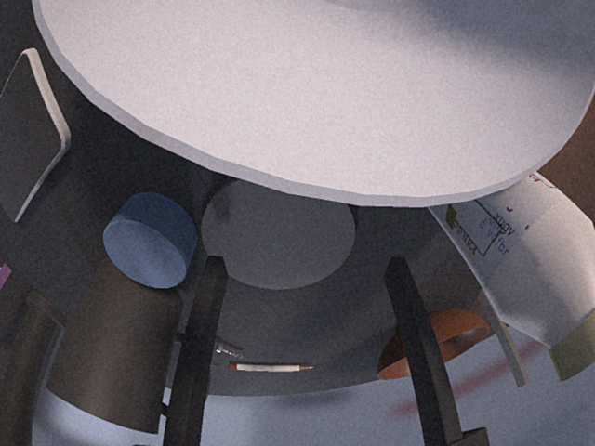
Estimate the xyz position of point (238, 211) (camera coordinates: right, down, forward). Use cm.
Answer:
(-3.0, -0.6, 11.5)

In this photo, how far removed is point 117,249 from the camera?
0.098m

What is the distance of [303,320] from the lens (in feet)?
0.642

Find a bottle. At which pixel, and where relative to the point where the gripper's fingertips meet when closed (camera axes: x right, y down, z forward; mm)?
(528,263), offset (61, -12, -78)

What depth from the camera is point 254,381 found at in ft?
1.134

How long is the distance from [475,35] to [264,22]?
0.282 ft

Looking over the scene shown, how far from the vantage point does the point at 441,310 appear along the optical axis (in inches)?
7.69

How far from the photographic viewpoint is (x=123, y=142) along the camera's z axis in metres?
0.089

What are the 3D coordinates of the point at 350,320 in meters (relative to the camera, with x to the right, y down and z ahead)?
(0.050, 0.091, 0.202)

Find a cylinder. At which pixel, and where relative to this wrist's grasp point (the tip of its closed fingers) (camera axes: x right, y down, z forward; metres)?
[152, 240], offset (-0.075, -0.016, -0.026)

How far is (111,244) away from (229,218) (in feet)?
0.226

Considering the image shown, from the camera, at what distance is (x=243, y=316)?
18.8 cm

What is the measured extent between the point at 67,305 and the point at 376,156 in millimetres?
395

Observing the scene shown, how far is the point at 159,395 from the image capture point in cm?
10.5

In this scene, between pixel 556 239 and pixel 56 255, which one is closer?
pixel 556 239

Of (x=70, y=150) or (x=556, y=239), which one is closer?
(x=556, y=239)

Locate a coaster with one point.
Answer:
(276, 235)

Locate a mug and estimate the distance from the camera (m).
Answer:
[119,350], 0.095 m

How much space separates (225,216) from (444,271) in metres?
0.176

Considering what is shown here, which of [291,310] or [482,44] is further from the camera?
[291,310]

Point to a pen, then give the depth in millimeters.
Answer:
(267, 367), 274 millimeters

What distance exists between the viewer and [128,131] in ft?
0.284

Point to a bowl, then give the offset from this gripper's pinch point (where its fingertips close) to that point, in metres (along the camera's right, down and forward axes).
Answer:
(443, 330), offset (0.124, 0.071, 0.041)
